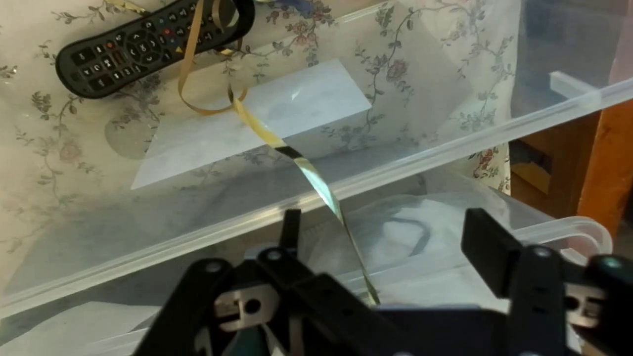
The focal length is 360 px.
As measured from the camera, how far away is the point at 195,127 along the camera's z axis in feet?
0.926

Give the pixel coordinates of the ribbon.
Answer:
[316, 182]

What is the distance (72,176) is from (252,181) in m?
0.208

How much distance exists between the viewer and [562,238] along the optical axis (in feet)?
0.768

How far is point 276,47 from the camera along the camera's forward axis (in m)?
0.379

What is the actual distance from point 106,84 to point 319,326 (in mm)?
365

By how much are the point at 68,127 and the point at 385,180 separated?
0.380 metres

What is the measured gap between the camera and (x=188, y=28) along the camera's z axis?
33.6 cm

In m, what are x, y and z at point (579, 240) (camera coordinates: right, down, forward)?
(0.172, 0.040, 0.240)

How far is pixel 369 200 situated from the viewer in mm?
360

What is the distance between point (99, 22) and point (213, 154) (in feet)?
0.753

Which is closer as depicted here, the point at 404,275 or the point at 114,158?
the point at 404,275

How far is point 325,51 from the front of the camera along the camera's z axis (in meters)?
0.386

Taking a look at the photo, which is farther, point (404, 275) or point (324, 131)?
point (324, 131)

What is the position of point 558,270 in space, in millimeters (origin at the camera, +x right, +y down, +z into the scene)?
(71, 27, 108)

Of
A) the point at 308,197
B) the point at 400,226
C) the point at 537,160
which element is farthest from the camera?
the point at 537,160

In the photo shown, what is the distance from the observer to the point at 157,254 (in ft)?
0.617

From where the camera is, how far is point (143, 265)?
18.9 centimetres
